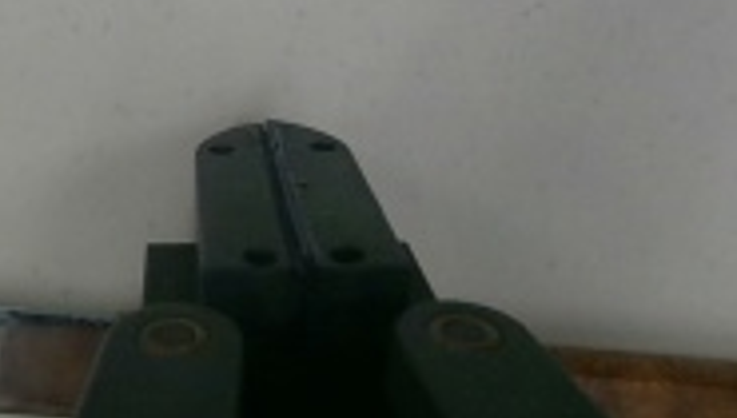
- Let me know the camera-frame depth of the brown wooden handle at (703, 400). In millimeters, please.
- Depth: 111 millimeters.
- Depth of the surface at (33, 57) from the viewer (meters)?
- Estimated at 0.101 meters.
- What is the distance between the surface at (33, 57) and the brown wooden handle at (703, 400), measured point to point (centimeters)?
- Around 8.9 centimeters, point to point.
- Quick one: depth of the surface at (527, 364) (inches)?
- That's 2.8 inches.
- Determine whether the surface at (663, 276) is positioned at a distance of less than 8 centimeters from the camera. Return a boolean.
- False
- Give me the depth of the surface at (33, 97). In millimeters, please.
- Depth: 102 millimeters.
